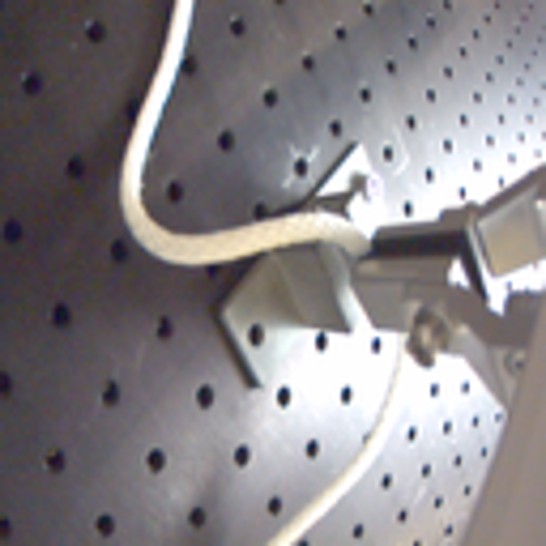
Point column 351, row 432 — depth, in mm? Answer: Around 198 mm
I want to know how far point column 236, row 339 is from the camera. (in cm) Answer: Around 15.9 cm
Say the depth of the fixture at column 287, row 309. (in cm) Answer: Around 17.1 cm
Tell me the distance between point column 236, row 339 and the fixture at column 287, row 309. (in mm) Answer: Around 23 mm
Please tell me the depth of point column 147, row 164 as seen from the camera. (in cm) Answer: Around 14.1 cm
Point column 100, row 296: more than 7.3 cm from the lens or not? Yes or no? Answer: Yes
